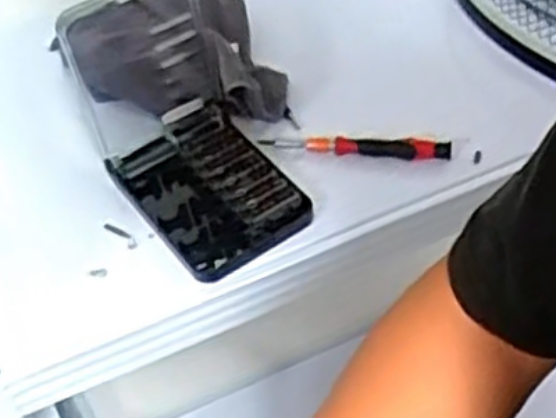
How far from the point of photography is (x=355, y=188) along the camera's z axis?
731 millimetres

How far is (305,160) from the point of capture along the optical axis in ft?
2.457

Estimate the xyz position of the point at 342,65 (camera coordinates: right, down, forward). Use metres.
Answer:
(0.066, -0.147, 0.924)

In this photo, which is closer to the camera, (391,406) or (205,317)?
(391,406)

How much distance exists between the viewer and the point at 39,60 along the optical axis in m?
0.877

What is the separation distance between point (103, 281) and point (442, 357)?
348 mm

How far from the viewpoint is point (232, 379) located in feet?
4.830

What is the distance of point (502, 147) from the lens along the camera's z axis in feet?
2.434

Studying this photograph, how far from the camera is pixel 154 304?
2.226ft

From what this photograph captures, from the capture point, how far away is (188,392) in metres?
1.445

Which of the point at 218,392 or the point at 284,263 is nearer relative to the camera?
the point at 284,263

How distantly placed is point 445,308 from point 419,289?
1.8 centimetres

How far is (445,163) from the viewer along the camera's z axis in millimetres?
742

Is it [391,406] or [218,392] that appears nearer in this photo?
[391,406]

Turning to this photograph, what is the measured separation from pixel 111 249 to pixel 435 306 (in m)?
0.353

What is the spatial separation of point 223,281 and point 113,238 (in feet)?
0.334

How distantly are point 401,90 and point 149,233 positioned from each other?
0.306 meters

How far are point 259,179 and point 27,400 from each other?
24.1 cm

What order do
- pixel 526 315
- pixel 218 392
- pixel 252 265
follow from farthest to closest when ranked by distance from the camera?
pixel 218 392 → pixel 252 265 → pixel 526 315

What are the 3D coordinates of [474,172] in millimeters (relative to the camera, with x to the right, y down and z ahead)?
(162, -30, 735)

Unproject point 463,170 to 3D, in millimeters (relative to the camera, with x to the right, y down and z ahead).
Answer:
(154, -32, 738)

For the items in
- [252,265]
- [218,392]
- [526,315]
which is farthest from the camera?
[218,392]

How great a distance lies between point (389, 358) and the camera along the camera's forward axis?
0.426 meters
